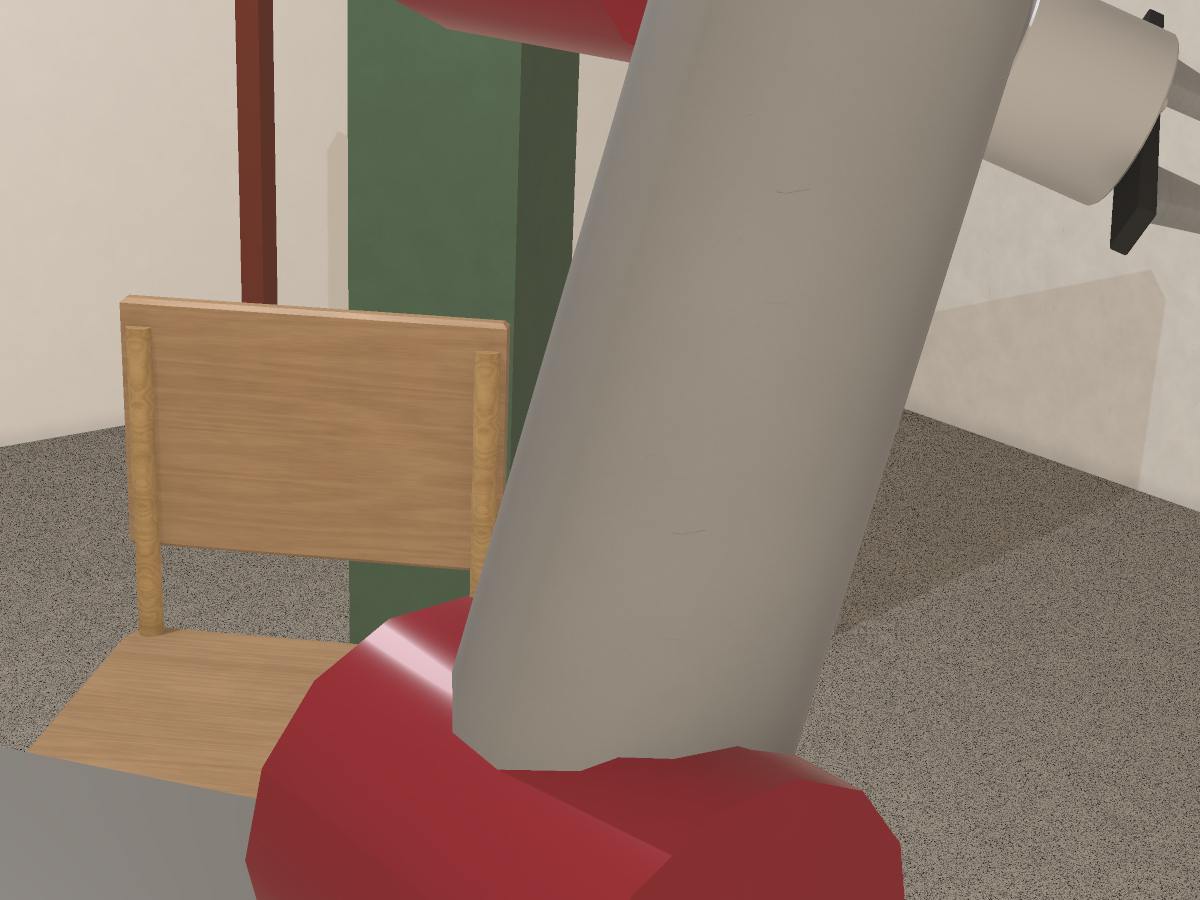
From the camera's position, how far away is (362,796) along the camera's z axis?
1.363 feet

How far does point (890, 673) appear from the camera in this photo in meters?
3.122

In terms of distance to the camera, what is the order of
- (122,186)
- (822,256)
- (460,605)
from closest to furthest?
(822,256) < (460,605) < (122,186)

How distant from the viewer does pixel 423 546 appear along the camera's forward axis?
2.011 meters

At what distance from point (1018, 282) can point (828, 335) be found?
3.963 meters

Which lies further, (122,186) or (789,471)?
(122,186)

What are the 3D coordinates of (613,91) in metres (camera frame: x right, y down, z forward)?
(0.036, -0.945, 4.823)

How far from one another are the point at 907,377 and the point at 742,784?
9.6cm

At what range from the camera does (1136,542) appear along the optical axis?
3.757 meters

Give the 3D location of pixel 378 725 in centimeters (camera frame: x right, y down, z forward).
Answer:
(-5.1, 6.4, 42.3)

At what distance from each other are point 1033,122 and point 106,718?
1513 mm

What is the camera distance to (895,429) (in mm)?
413

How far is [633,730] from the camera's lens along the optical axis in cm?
39.0

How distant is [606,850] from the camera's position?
371 millimetres

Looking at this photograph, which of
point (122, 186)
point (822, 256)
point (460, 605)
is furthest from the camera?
point (122, 186)

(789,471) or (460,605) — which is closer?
(789,471)

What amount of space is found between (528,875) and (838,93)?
173 mm

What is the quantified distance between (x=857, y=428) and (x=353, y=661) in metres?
0.138

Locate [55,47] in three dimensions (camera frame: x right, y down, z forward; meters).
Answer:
(-1.146, -0.847, 3.848)

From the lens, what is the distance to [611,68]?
4797 mm

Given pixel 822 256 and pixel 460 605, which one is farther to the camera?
pixel 460 605

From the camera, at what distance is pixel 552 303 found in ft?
9.826

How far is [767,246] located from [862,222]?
0.021m
